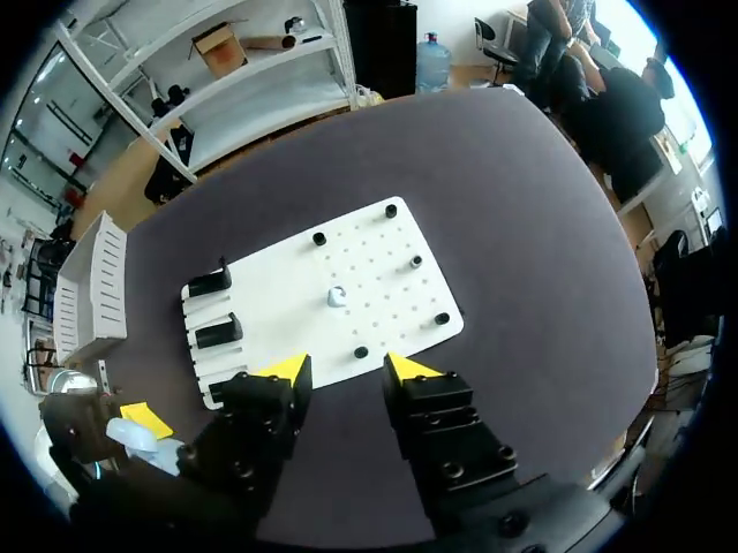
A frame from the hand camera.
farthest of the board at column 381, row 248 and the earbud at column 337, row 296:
board
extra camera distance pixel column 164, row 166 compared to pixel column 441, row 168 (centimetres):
96.8
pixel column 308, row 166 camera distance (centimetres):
29.8
